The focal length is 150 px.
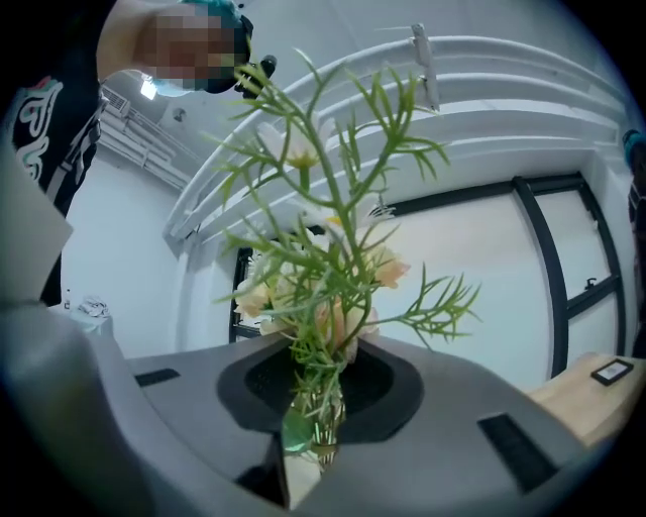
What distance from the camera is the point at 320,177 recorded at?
38.49 inches

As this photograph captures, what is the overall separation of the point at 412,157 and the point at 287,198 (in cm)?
88.5

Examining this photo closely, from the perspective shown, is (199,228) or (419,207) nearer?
(419,207)

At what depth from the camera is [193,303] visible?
1.49m

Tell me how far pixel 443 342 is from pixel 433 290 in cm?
30.6

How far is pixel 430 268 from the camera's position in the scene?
80.0cm

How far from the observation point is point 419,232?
891 mm

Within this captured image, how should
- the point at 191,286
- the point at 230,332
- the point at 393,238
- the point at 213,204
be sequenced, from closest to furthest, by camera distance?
the point at 393,238 < the point at 213,204 < the point at 230,332 < the point at 191,286

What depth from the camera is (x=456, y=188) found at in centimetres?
74.9

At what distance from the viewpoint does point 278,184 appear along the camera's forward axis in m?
1.06

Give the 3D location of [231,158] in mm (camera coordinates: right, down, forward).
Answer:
(-596, -630, 800)

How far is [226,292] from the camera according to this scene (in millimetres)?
1458

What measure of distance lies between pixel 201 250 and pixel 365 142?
228.7 centimetres

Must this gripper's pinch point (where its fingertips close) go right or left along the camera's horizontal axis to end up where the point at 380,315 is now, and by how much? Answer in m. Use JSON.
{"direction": "right", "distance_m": 0.353}

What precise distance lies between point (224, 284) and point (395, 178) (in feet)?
5.88

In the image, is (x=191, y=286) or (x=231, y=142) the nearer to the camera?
(x=231, y=142)

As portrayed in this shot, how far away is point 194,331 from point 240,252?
1.09m

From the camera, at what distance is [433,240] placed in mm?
831

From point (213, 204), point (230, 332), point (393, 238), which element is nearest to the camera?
point (393, 238)

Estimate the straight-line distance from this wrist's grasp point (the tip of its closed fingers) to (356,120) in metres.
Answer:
0.91

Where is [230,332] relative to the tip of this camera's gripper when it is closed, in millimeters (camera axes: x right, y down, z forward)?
(-969, 765, 1247)

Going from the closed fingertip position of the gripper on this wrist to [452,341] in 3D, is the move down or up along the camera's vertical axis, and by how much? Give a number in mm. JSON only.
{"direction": "down", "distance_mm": 426}

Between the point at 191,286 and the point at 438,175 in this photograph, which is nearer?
the point at 438,175

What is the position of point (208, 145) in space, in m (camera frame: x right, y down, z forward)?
(-1.443, -1.371, 1.387)

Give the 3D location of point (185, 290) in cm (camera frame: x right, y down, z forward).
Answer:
(-179.3, 45.9, 154.4)

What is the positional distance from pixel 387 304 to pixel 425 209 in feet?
2.25

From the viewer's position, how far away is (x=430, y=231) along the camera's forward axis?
2.803ft
